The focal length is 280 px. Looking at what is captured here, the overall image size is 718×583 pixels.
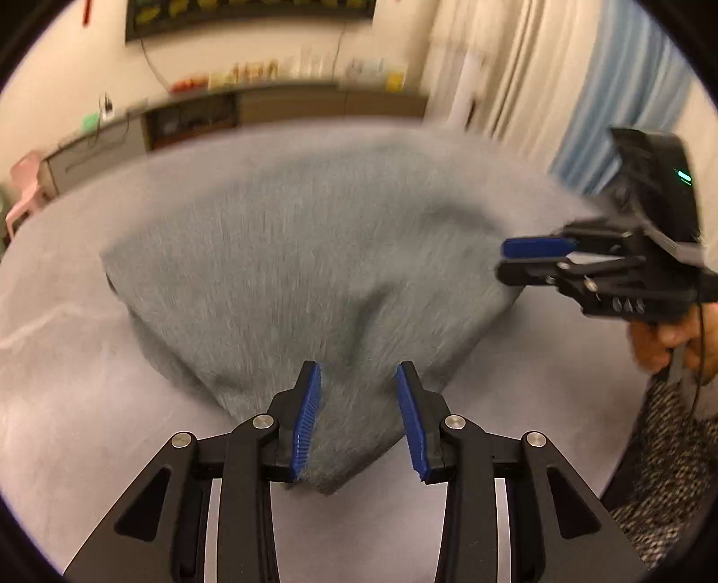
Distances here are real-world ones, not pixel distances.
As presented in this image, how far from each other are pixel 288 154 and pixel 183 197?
0.191 meters

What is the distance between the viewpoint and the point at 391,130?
0.569 metres

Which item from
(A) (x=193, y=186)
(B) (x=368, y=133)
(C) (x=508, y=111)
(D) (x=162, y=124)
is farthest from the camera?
(C) (x=508, y=111)

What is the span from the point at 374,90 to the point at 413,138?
130.2 cm

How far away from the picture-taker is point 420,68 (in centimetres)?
158.2

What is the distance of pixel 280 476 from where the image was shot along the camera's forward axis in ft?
0.215

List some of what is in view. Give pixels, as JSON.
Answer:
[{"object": "blue-grey garment", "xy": [314, 269]}, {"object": "grey worktop", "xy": [67, 358]}]

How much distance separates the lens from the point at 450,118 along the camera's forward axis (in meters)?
1.683

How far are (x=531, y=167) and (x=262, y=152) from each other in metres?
0.750

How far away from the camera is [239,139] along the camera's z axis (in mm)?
444

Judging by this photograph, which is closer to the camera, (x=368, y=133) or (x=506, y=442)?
(x=506, y=442)

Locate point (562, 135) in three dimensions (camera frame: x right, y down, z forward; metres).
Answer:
(1.416, -1.118, 1.260)

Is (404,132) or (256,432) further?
(404,132)

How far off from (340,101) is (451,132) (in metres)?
1.076

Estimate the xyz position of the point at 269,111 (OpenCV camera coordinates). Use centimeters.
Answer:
(-48.4, -105.0, 125.6)

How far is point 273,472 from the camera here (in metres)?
0.065

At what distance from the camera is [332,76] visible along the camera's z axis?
151.1 centimetres

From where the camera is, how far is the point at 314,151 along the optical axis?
42.6 centimetres
